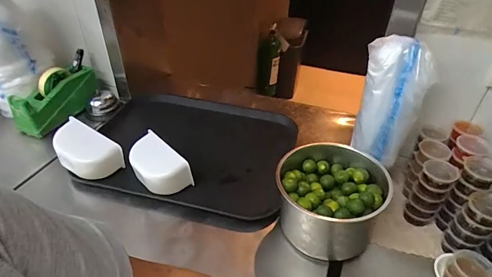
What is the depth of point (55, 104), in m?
0.766
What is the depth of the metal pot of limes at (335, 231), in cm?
56.4
